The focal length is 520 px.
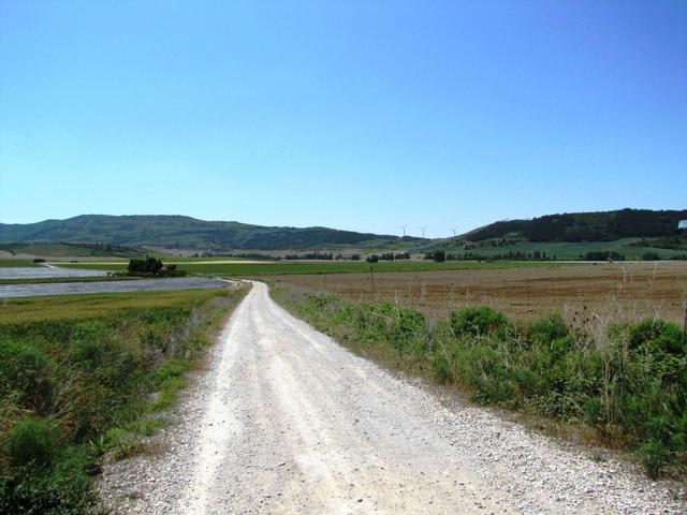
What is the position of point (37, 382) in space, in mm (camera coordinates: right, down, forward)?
(-6302, 2572, 10727)

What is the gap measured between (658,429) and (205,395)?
30.0 ft

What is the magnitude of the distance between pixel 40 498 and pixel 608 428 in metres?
7.48

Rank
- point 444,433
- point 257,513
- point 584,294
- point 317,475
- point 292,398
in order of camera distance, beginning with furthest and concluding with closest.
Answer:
point 584,294 > point 292,398 > point 444,433 > point 317,475 > point 257,513

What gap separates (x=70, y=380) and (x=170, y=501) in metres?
5.86

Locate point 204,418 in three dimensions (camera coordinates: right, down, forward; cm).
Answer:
(-267, 310, 1002)

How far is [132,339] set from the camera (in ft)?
63.5

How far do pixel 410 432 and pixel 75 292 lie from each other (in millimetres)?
73499

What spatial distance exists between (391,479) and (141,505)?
2998 mm

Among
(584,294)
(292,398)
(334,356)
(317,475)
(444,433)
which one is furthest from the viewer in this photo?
(584,294)

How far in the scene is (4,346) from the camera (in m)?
11.5

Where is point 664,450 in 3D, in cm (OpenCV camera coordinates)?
(402, 241, 652)

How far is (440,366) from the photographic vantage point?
12.6 metres

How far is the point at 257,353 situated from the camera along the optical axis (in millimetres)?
18594

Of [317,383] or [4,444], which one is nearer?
[4,444]

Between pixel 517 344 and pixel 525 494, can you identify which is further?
pixel 517 344

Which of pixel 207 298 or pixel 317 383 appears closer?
pixel 317 383

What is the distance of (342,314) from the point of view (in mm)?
26875

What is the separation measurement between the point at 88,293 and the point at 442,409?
67234mm

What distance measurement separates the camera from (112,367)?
48.6 ft

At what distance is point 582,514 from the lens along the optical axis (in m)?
5.46

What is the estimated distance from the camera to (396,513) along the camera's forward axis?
557 cm

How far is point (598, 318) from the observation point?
1047 centimetres
